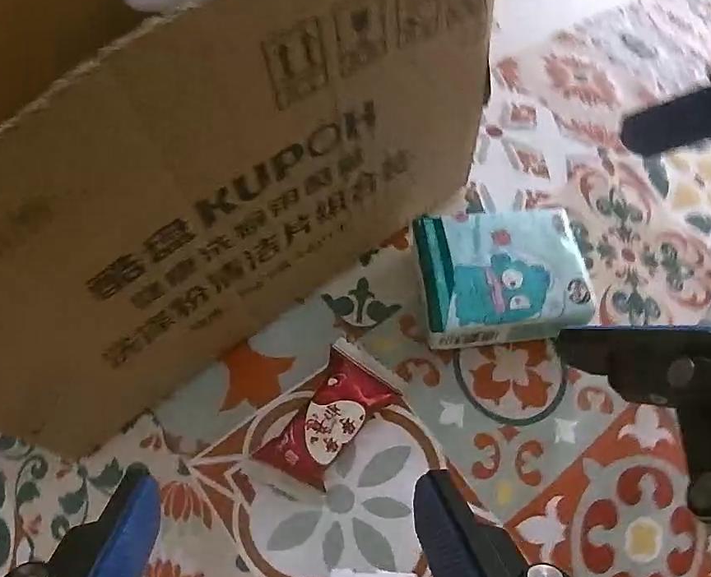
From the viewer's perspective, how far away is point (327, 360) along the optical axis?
8.57 inches

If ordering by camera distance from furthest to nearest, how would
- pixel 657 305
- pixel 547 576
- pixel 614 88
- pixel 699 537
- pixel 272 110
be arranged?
pixel 614 88 > pixel 657 305 > pixel 699 537 > pixel 272 110 > pixel 547 576

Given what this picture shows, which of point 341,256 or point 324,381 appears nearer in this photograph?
point 324,381

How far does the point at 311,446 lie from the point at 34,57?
0.22 metres

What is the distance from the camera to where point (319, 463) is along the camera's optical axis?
0.596 ft

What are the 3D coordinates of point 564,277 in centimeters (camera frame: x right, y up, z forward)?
(8.7, 0.6, 19.8)

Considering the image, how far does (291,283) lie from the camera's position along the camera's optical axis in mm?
209

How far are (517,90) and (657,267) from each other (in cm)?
13.6

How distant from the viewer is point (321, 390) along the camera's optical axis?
194mm

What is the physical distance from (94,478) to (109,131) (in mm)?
169

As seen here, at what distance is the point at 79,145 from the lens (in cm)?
9.6

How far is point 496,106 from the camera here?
28.2 cm

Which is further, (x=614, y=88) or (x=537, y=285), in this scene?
(x=614, y=88)

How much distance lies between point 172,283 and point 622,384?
0.439ft

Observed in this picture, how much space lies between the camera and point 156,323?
16.4cm

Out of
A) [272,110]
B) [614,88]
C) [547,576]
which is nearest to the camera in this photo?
[547,576]

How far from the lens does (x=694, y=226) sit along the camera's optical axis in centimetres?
24.2

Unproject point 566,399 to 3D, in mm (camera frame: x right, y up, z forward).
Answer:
(93, -46, 204)

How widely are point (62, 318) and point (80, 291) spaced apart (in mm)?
11

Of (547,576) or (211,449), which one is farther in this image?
(211,449)

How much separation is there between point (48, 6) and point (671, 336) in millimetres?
258

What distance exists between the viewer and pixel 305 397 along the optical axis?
0.21 meters

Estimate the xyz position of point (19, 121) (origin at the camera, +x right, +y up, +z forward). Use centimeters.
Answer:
(-6.5, 3.6, 8.2)
